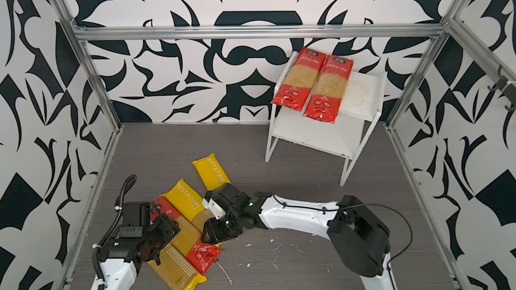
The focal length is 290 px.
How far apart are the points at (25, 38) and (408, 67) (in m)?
1.236
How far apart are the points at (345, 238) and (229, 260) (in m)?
0.467
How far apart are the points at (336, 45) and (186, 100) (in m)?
0.611
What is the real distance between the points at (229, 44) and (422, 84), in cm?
73.7
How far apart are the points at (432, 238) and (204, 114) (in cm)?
94.3
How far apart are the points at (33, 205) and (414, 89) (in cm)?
133.8
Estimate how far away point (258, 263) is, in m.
0.873
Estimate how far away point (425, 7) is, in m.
0.916
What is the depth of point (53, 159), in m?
0.879
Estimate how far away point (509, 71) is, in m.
0.730
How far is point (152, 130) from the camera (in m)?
1.285
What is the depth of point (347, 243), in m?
0.501
